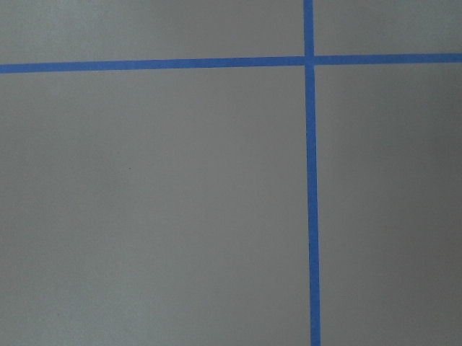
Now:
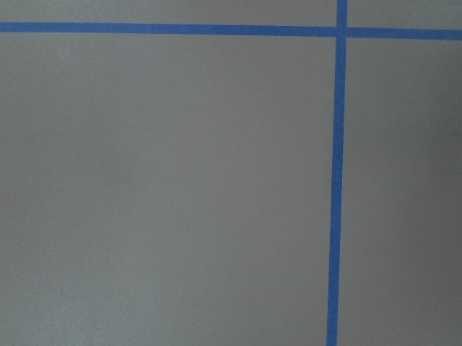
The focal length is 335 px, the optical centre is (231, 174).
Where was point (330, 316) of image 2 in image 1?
[313, 326]
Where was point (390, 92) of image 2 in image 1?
[357, 113]
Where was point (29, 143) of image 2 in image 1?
[25, 175]
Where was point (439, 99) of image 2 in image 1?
[403, 117]
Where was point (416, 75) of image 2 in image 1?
[380, 96]
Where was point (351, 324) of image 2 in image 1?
[334, 333]
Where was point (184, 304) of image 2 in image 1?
[175, 321]
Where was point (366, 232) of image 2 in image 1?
[343, 244]
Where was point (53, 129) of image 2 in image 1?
[47, 160]
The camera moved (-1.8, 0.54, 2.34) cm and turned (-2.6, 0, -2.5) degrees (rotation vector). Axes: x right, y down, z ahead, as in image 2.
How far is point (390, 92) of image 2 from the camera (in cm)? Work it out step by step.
Match in image 1: (357, 113)
Lens distortion: small
With the camera's turn undone = (357, 113) rotated by (2.6, 0, 2.5) degrees = (361, 103)
Disparity in x = 361 − 390 = -29 px
Pixels from centre = 361 − 231 = 130 px
Depth = (focal length × move right − pixels from centre × move ahead) ÷ disparity = (335 × (-1.8) − 130 × 2.34) ÷ (-29) = (-603 − 304.2) ÷ (-29) = -907.2 ÷ (-29) = 31.3 cm
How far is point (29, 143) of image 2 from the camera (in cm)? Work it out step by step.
Match in image 1: (25, 175)
Lens distortion: small
With the camera's turn undone = (25, 175) rotated by (2.6, 0, 2.5) degrees = (25, 151)
Disparity in y = 151 − 143 = 8 px, too small to triangulate
Estimated depth ≈ 32.7 cm
